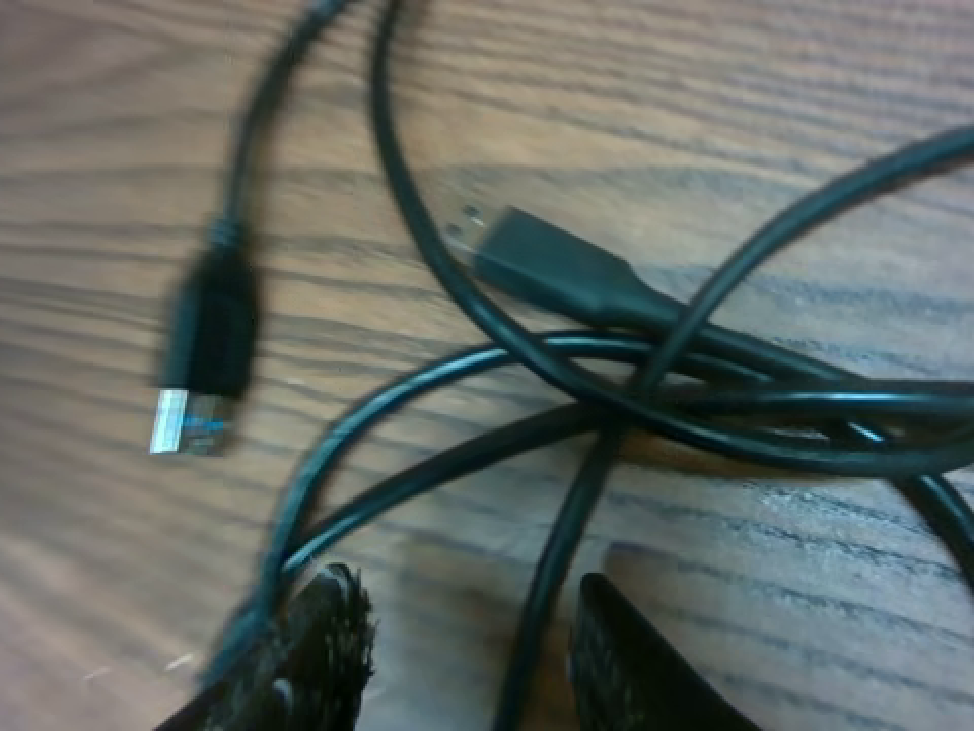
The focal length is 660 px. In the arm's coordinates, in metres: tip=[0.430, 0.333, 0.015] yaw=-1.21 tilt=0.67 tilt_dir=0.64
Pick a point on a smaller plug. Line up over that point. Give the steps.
Smaller plug: pixel (205, 366)
Spot straight below the gripper: (505, 585)
Gap right in the image ~ -0.060 m
Gap up in the image ~ 0.041 m
Image right, in the arm's axes = (cos(yaw), sin(yaw)) = (cos(-1.21), sin(-1.21)) = (0.353, -0.936)
Image up, in the arm's axes = (-sin(yaw), cos(yaw)) = (0.936, 0.353)
Move = gap right * image right + gap up * image up = -0.060 * (0.353, -0.936) + 0.041 * (0.936, 0.353) = (0.017, 0.071) m
New position = tip + move = (0.430, 0.333) + (0.017, 0.071) = (0.447, 0.404) m
Length of the move = sqrt(0.017**2 + 0.071**2) = 0.073 m
Lined up to begin with (within 0.02 m)? 0.073 >= 0.02, so no
